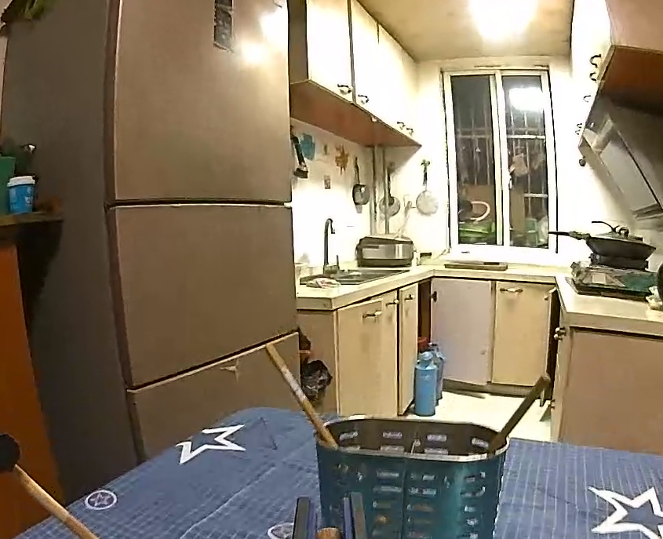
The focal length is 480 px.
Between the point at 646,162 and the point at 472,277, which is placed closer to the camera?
the point at 646,162

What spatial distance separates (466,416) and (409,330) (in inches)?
23.91

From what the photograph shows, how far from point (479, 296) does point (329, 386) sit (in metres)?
1.478

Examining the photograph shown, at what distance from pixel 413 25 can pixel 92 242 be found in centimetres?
252.4

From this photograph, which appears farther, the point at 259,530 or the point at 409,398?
the point at 409,398

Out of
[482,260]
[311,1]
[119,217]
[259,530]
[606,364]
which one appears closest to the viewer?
[259,530]

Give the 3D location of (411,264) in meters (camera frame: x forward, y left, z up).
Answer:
(3.180, -0.524, 0.044)

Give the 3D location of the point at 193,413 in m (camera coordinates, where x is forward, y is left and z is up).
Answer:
(0.951, 0.291, -0.294)

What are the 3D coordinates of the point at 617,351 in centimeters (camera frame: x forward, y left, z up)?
(128.3, -87.6, -20.5)

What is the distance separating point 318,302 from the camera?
1.719 metres

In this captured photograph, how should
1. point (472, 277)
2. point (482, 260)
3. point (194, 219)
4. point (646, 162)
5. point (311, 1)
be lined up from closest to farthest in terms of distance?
point (194, 219) → point (646, 162) → point (311, 1) → point (472, 277) → point (482, 260)

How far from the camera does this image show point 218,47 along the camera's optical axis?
3.328 feet

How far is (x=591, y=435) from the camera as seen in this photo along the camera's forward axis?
1.332 meters

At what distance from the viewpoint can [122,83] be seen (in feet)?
2.648

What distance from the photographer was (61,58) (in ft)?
2.972

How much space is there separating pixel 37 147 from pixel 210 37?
468 millimetres

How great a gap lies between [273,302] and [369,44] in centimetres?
185.6

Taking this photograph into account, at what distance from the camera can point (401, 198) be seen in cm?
344.4

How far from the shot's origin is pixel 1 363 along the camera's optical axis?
80.4cm

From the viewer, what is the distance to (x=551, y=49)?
2794 mm

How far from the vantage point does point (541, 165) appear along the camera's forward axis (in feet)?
10.475

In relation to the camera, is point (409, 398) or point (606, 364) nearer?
point (606, 364)

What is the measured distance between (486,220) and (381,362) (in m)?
1.731
